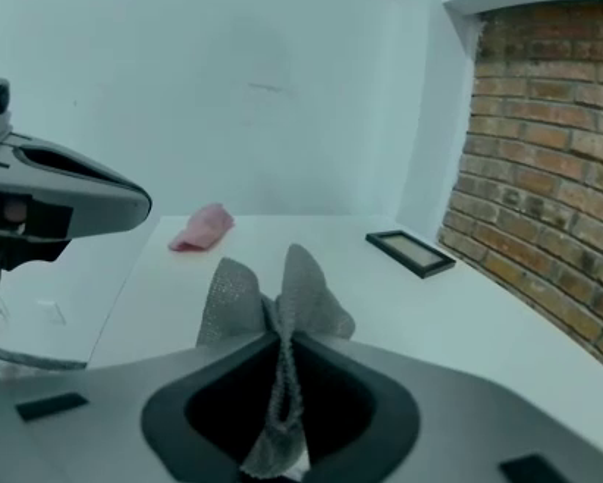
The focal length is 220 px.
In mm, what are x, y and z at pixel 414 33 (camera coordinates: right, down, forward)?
(333, -574, 432)

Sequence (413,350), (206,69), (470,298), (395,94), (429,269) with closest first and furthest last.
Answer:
(413,350) → (470,298) → (429,269) → (206,69) → (395,94)

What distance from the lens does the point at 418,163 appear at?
22.06 inches

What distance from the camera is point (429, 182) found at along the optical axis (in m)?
0.600

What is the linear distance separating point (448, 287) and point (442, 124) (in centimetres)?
48.3

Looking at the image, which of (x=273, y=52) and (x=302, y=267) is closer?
(x=302, y=267)

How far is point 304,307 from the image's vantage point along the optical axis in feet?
0.393

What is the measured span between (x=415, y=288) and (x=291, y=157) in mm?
446

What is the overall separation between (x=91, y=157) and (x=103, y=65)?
0.763 feet

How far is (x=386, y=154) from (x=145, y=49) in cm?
71.1

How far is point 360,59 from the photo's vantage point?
1.680 feet

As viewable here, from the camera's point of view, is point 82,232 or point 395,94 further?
point 395,94

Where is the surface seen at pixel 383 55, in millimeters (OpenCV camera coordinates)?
(264, -563, 526)

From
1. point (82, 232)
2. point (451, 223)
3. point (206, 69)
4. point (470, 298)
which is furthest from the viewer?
point (451, 223)

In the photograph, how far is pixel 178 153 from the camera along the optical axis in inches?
18.54

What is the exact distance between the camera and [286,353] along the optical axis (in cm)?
9.9

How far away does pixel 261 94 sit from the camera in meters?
0.479

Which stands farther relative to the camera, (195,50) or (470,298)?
(195,50)

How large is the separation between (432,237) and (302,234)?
512 mm

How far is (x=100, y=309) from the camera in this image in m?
0.558

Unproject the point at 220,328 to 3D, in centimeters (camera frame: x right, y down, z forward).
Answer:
(-4.6, 5.1, 12.1)

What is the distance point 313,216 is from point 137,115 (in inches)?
20.01

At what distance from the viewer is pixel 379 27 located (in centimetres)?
47.9
